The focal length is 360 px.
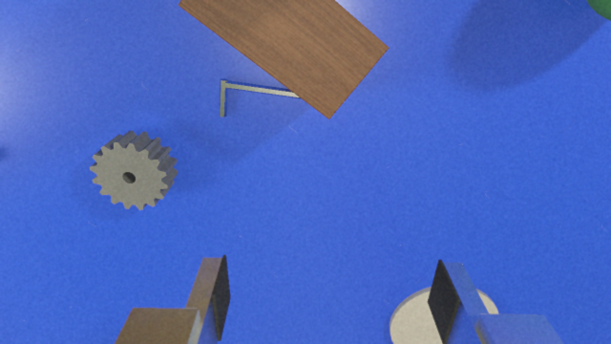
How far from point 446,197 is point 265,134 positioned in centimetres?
12.6

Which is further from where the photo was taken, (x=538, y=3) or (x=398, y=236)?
(x=398, y=236)

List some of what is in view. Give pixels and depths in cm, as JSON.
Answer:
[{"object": "block", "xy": [297, 44], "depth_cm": 15.9}, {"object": "gear", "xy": [137, 161], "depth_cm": 21.2}, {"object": "hex key", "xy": [247, 88], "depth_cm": 20.7}]

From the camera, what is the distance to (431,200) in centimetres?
24.3

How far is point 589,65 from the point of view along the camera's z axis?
0.666ft

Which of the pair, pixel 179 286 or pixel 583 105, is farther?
pixel 179 286

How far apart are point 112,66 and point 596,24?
26.5cm

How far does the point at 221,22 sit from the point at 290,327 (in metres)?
0.24

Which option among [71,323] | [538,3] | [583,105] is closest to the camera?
[538,3]

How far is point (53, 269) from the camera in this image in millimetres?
275

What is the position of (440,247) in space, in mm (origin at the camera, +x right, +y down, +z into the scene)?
(97, 54, 261)

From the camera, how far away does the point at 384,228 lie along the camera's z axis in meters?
0.25

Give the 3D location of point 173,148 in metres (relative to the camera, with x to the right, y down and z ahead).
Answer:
(-0.083, -0.015, 0.229)

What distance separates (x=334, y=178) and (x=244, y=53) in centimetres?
10.5

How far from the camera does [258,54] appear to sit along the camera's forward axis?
0.16 m

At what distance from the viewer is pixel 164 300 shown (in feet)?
0.94

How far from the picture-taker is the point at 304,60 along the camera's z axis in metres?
0.16

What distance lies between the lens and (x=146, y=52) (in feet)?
0.67
